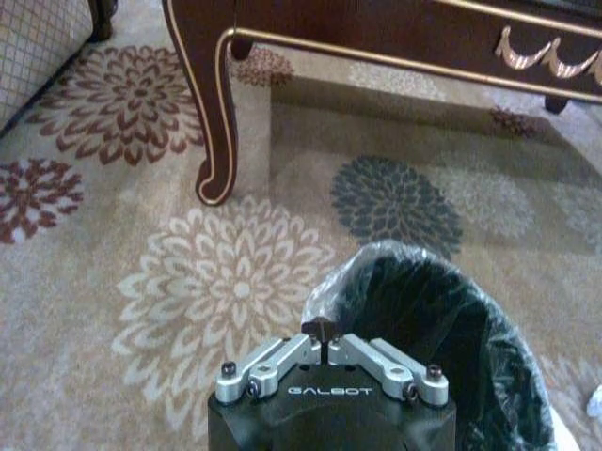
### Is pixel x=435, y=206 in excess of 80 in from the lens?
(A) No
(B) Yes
(A) No

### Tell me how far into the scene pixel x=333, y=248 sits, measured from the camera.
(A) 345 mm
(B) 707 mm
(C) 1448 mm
(B) 707 mm

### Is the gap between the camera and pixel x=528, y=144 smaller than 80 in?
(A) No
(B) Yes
(B) Yes

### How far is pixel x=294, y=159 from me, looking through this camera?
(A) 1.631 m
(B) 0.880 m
(B) 0.880 m

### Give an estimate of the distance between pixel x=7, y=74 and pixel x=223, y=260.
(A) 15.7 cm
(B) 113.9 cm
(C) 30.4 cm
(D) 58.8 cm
(D) 58.8 cm

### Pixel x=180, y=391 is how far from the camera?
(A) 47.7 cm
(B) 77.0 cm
(A) 47.7 cm

